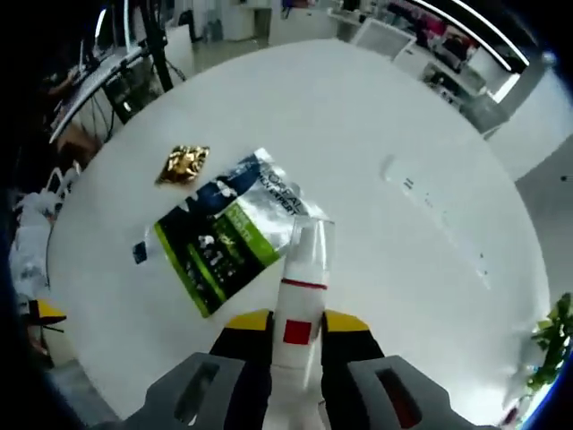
Question: How far back from the lens is the green sachet located at [228, 235], in inches? Reply in plain English.
Answer: I'd estimate 7.0 inches.

Question: How far back from the lens is the round white table located at [376, 108], in inches? Reply in plain English.
Answer: I'd estimate 11.5 inches.

Question: How far back from the lens is the white tube located at [303, 296], in inches? Reply in plain English.
Answer: I'd estimate 3.9 inches.

Question: How far back from the lens is the spot at [431, 209], in inches? Reply in plain English.
Answer: I'd estimate 8.9 inches.

